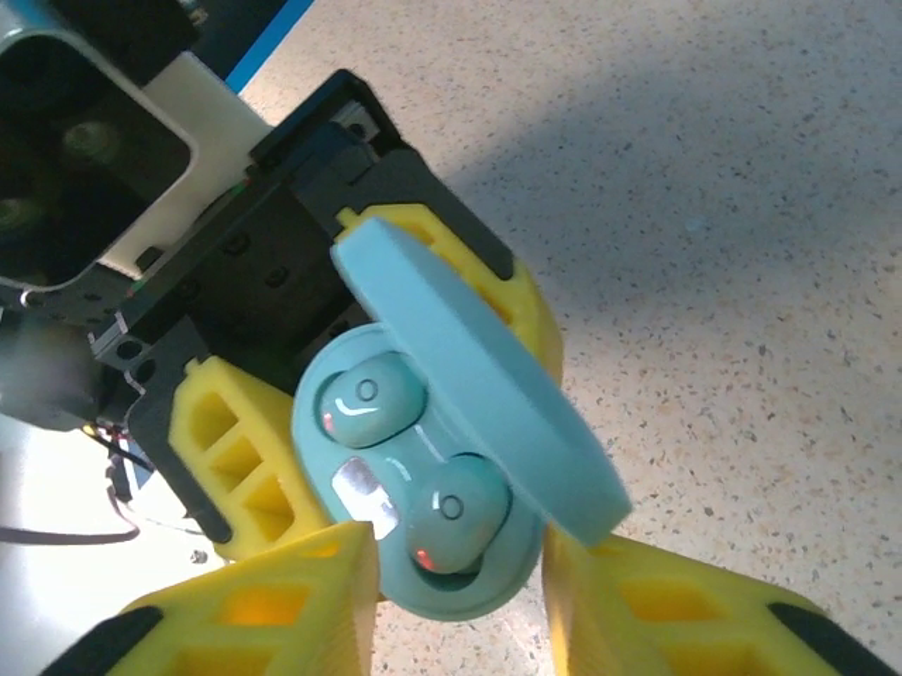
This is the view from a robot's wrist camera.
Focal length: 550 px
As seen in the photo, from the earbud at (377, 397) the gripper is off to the right.
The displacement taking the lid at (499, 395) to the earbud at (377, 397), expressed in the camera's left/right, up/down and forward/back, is 2.0 cm to the left, 0.3 cm down and 2.6 cm forward.
